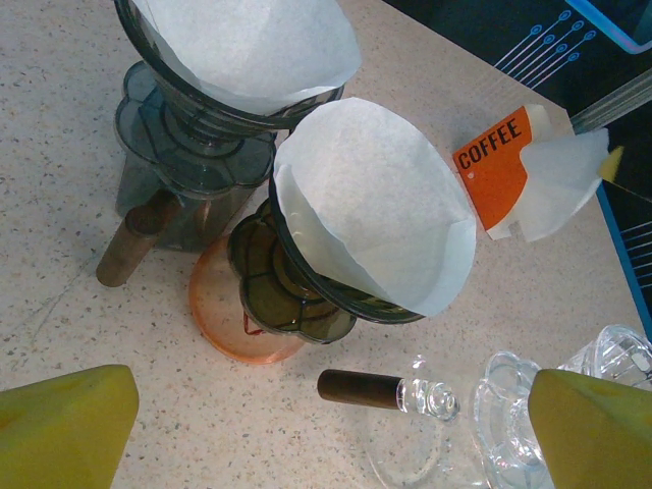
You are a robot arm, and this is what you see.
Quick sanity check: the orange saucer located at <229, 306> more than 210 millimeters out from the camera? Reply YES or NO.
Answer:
YES
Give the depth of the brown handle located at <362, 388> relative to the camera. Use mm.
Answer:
It's roughly 261 millimeters from the lens.
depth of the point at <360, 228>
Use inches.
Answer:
About 9.1 inches from the camera.
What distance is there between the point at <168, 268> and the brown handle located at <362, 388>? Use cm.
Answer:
Around 16.3 centimeters.
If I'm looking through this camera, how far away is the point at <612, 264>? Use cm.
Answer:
Around 67.6 centimeters.
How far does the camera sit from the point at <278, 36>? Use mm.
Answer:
Approximately 209 millimeters.
